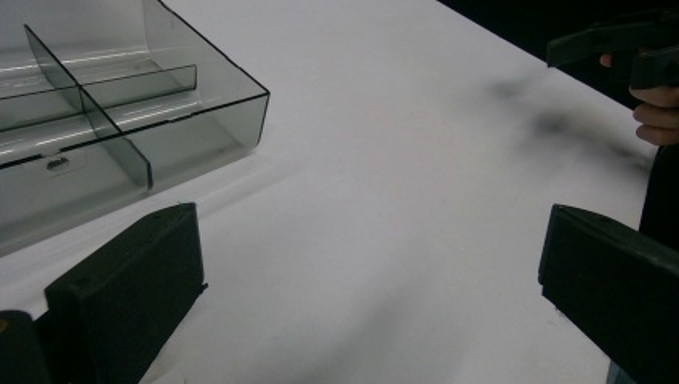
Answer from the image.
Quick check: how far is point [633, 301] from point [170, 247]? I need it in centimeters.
Approx. 9.0 centimeters
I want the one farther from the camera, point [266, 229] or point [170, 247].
Point [266, 229]
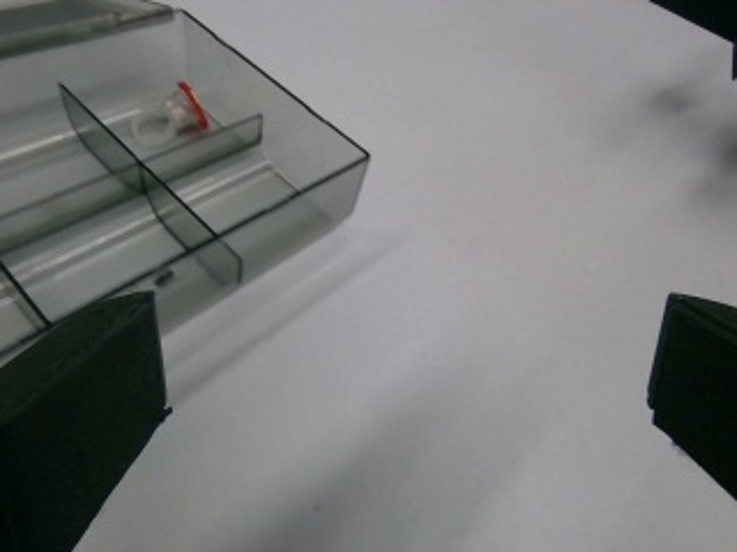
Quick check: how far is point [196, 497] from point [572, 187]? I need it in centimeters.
Approx. 24.7 centimeters
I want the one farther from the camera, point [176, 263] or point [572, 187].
Point [572, 187]
